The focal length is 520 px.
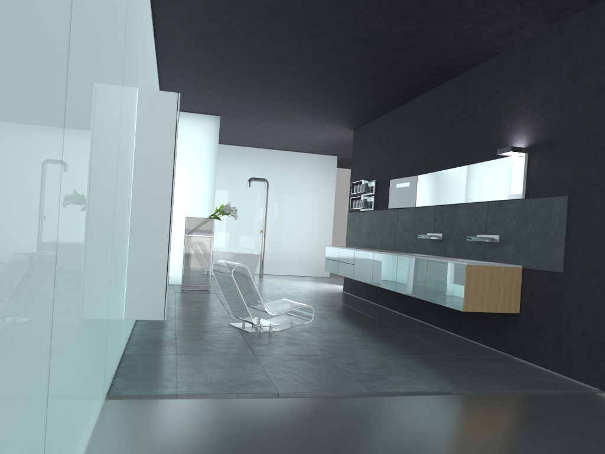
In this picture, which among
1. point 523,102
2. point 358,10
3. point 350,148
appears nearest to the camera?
point 358,10

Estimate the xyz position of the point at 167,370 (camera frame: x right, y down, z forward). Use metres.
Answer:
(-1.20, 1.17, 4.65)

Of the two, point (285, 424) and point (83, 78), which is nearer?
point (83, 78)

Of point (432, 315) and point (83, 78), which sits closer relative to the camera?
point (83, 78)

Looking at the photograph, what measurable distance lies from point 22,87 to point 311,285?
12.2m

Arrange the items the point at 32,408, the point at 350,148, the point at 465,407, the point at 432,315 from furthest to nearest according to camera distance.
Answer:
the point at 350,148 > the point at 432,315 > the point at 465,407 > the point at 32,408

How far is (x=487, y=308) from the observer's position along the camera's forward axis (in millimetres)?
5990

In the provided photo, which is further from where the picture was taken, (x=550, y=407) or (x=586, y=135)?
(x=586, y=135)

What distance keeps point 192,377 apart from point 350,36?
178 inches

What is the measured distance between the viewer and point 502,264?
6.03 metres

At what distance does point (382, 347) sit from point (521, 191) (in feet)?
8.08

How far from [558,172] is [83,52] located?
5027 millimetres

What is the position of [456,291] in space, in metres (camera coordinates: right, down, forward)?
(1.79, 0.62, 6.07)

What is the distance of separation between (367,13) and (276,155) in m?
10.1

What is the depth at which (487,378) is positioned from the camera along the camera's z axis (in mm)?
5110

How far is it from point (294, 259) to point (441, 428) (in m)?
12.4

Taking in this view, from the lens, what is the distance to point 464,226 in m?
7.34

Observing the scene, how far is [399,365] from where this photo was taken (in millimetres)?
5381

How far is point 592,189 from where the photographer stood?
5.15 metres

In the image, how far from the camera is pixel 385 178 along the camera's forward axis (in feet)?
33.7

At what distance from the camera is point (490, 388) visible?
15.5 feet

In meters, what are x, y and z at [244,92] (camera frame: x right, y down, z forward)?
(-1.06, -2.65, 9.52)

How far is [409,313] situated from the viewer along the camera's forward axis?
8.90 meters
